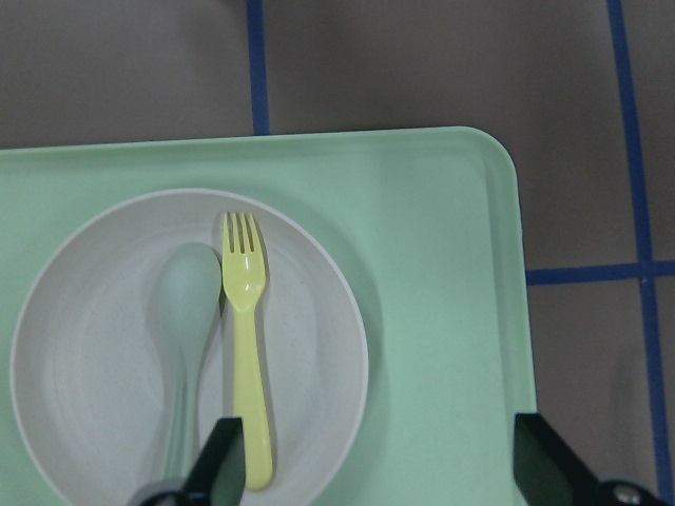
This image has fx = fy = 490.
is the fork at (250, 369) on the gripper's right side
no

Describe the move, relative to the hand, that would put the fingertips at the spoon at (185, 317). Answer in millimetres.
101 mm left, 9 mm up, 120 mm forward

Which side would I find the plate at (317, 349) on relative to my fingers, left or right?
left

How far in front of the tool tip does the plate at (317, 349) sit along the gripper's axis, ignoring sideways offset (millimetres)?
138 mm

